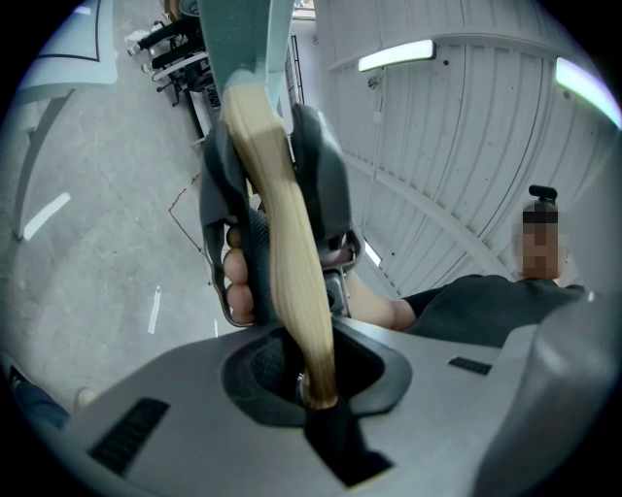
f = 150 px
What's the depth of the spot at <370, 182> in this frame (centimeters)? The spot at <370, 182> lies at roughly 254.5 centimeters from the camera.
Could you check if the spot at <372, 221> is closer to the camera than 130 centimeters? no
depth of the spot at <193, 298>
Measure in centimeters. The camera is separated from the spot at <193, 298> by 110.0 centimeters.
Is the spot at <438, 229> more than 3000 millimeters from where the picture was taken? no
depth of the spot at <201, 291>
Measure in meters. The estimated depth of the spot at <201, 291> from the camera is 1.255 meters.
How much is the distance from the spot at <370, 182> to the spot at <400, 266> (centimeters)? Measured in 3D, the distance from the spot at <370, 182> to the spot at <400, 266> is 169.1 centimeters.
